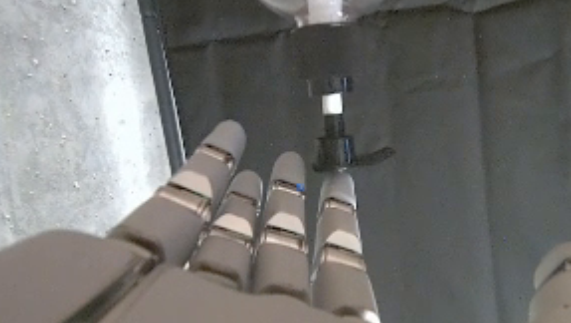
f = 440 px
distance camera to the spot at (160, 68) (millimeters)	676
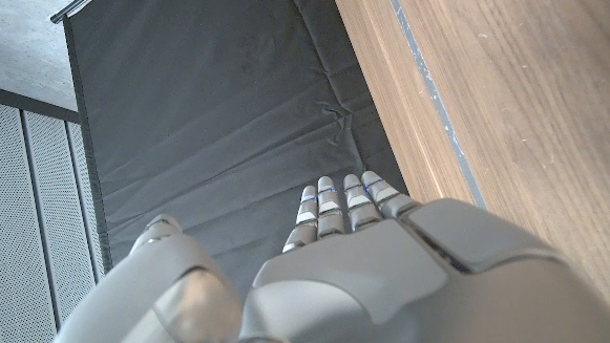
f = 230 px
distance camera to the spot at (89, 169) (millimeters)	628
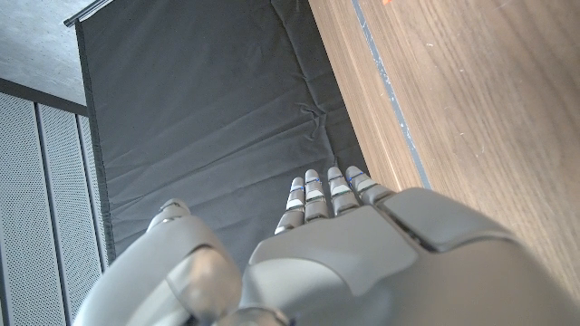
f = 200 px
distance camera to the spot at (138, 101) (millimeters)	637
